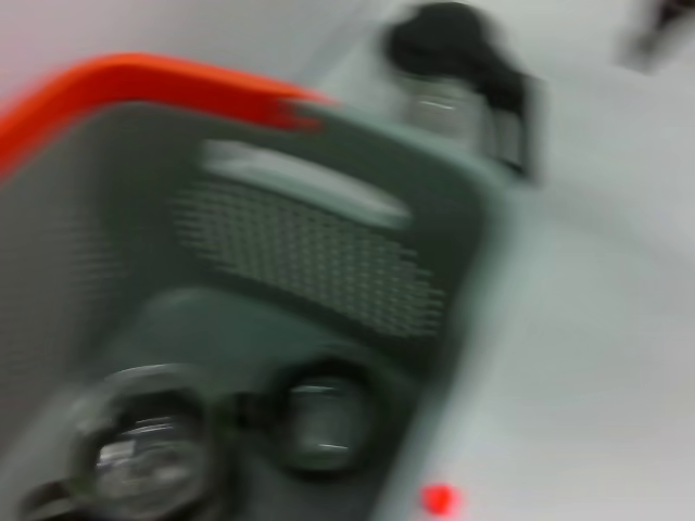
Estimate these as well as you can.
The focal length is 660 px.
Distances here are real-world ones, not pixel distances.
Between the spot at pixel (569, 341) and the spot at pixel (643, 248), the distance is 102 mm.
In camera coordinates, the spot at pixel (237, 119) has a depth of 337 mm.
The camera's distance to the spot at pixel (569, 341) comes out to 446 mm.
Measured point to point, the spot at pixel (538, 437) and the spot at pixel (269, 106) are 254 mm apart.
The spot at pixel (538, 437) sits 407 mm from the camera.
